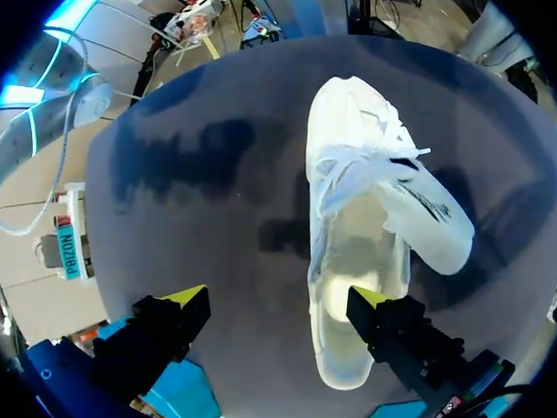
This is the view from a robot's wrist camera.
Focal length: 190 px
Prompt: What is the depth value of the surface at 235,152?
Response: 24.7 centimetres

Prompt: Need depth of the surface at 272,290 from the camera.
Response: 24.3 centimetres

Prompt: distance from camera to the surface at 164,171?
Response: 29.6 centimetres

